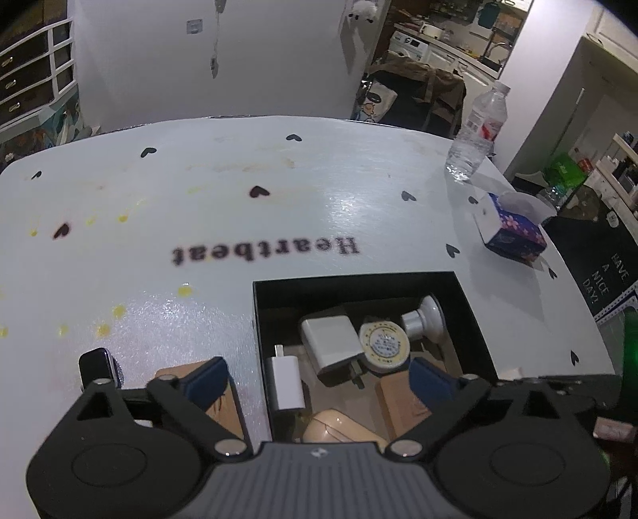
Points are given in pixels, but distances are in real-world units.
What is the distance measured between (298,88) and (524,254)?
101.5 cm

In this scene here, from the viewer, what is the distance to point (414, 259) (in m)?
0.38

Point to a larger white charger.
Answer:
(329, 341)

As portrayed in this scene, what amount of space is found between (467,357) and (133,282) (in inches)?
14.06

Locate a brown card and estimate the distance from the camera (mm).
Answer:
[399,399], 252 mm

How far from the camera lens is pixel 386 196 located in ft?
1.44

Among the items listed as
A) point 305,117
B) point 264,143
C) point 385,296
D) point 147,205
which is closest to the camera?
point 385,296

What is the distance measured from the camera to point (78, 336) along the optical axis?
0.23 meters

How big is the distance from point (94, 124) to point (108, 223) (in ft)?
3.21

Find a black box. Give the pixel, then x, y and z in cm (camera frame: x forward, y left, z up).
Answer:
(355, 277), at (25.6, -3.2, 1.1)

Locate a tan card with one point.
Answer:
[224, 403]

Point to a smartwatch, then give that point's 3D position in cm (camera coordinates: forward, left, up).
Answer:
(98,364), at (21.4, 20.4, -6.8)

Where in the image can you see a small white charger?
(286, 383)

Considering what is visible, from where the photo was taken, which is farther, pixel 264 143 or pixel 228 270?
pixel 264 143

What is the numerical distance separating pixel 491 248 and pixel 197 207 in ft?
1.49

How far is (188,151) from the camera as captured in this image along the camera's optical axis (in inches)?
16.36

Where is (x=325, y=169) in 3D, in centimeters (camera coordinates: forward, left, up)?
(44.6, -1.2, 19.3)

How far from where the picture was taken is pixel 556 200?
124.7cm

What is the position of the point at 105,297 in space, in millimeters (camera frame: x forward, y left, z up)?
(262, 230, -7)

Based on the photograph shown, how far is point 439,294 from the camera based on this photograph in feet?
0.98

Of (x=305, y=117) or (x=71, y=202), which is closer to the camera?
(x=71, y=202)

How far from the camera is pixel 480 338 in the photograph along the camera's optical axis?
0.808 ft

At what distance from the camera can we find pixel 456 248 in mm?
408
